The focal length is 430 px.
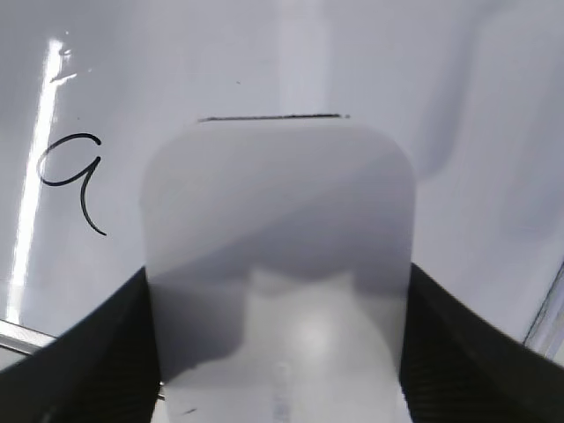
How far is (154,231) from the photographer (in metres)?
0.103

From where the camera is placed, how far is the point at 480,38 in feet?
0.721

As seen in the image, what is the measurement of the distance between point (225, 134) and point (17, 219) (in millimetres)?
229

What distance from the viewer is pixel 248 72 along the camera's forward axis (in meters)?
0.235

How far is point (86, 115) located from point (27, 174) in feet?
0.178

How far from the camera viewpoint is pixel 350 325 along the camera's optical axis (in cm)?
11.2

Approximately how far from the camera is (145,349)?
0.095m

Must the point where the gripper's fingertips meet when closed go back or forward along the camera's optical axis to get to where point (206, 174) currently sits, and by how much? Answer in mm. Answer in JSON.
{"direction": "back", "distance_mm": 21}

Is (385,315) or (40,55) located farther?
(40,55)

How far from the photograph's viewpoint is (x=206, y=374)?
0.115m

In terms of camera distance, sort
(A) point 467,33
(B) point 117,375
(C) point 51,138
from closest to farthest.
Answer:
(B) point 117,375 → (A) point 467,33 → (C) point 51,138

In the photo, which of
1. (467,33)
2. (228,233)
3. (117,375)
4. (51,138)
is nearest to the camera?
(117,375)

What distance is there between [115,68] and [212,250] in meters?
0.177

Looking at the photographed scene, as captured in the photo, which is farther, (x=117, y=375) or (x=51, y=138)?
(x=51, y=138)

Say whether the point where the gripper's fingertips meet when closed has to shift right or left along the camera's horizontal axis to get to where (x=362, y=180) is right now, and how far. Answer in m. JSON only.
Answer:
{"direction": "right", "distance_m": 0.020}

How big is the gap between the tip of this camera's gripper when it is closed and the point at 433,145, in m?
0.150

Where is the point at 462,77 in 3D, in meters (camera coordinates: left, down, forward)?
(-0.092, -0.061, 0.225)

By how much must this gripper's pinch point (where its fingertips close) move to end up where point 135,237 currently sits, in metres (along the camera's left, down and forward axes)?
(0.090, 0.000, 0.144)

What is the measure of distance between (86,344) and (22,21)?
0.232 meters

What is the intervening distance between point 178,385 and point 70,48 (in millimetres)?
202

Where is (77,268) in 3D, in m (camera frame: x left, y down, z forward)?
(0.130, 0.046, 0.274)

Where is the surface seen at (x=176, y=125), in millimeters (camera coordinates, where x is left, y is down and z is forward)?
(61, -40, 245)

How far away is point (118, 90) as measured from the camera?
24.3 centimetres

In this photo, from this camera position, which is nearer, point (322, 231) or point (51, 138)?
point (322, 231)

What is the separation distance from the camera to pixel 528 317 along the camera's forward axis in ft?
0.835

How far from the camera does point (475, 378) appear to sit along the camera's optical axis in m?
0.068

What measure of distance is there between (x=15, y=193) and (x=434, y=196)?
248 mm
